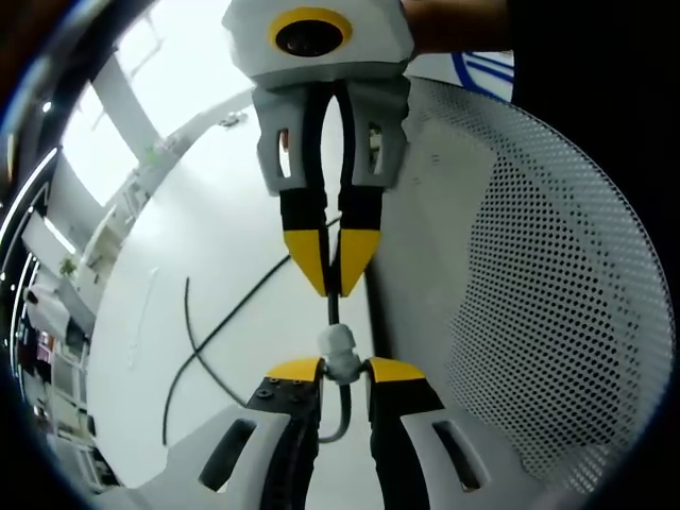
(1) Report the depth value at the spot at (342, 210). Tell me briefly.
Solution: Roughly 11.3 cm from the viewpoint.
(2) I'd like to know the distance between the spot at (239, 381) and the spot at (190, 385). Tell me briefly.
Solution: They're about 11.5 cm apart.
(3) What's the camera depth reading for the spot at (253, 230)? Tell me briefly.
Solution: About 42.1 cm from the camera.
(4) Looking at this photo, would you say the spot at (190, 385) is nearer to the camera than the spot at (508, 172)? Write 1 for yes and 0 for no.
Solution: 0
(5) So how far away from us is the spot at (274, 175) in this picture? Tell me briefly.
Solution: I'd estimate 11.1 cm.
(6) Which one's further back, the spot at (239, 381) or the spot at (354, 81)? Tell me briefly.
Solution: The spot at (239, 381) is further.
